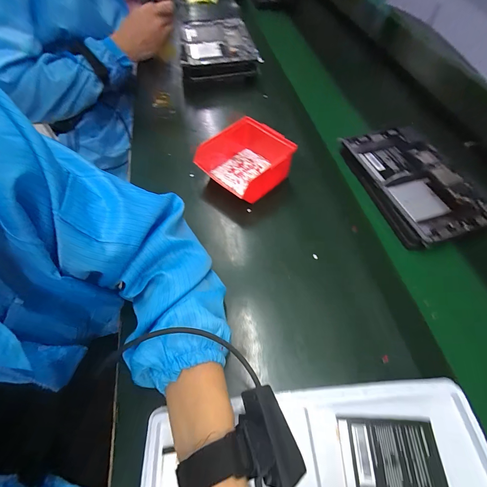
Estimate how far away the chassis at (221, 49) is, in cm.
69.6
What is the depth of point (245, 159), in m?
0.418
